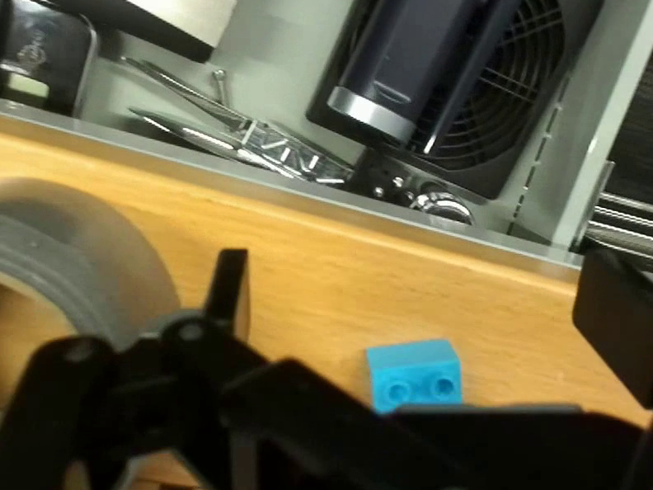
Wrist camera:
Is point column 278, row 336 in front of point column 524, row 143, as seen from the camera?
yep
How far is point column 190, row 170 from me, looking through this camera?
9.3in
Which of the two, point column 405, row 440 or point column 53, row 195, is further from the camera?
point column 53, row 195
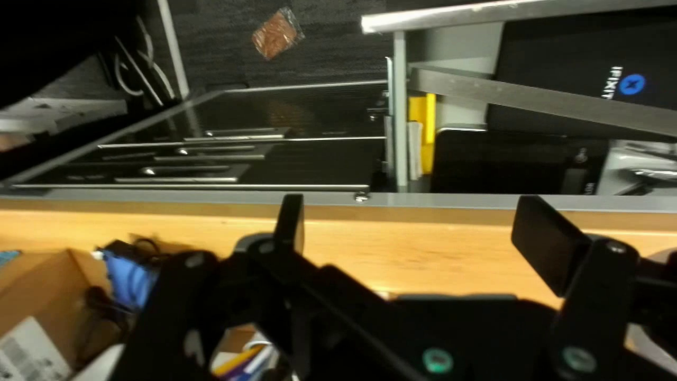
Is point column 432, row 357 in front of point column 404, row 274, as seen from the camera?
yep
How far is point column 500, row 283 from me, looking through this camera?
17.3in
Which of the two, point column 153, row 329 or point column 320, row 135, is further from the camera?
point column 320, row 135
